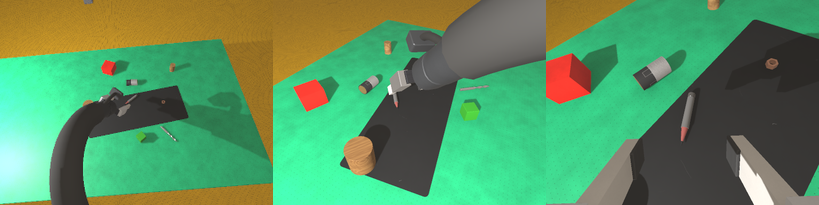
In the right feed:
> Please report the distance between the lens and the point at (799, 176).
6.8 in
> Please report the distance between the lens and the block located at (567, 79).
9.5 in
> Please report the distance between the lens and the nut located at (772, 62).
9.9 in
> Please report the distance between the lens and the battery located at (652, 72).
9.7 in
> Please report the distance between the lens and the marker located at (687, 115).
8.6 in
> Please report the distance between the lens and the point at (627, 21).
15.2 in
